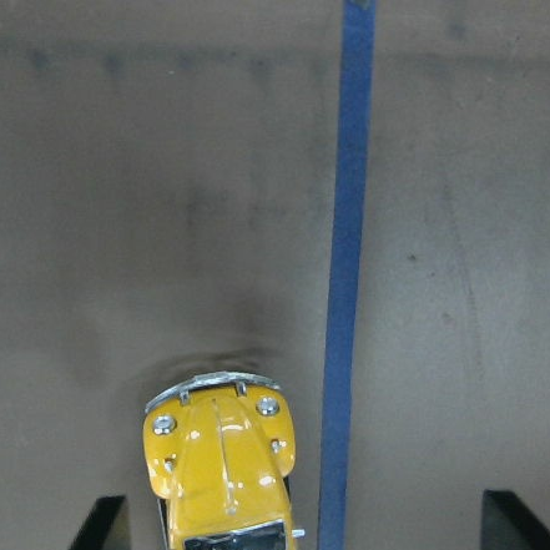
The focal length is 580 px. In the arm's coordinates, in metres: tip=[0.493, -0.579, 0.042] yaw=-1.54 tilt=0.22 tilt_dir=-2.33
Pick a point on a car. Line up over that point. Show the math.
Car: pixel (218, 430)
Spot straight below the gripper: (286, 470)
Error right in the picture ≈ -0.021 m
Error up in the picture ≈ 0.014 m
Picture right, in the arm's axes = (cos(yaw), sin(yaw)) = (cos(-1.54), sin(-1.54)) = (0.031, -1.000)
Picture up, in the arm's axes = (-sin(yaw), cos(yaw)) = (1.000, 0.031)
Move = error right × picture right + error up × picture up = -0.021 × (0.031, -1.000) + 0.014 × (1.000, 0.031) = (0.013, 0.021) m
Goal = tip + move = (0.493, -0.579) + (0.013, 0.021) = (0.506, -0.558) m
Length of the move = √(0.013² + 0.021²) = 0.025 m
Lined up already (within 0.02 m)? 0.025 ≥ 0.02, so no
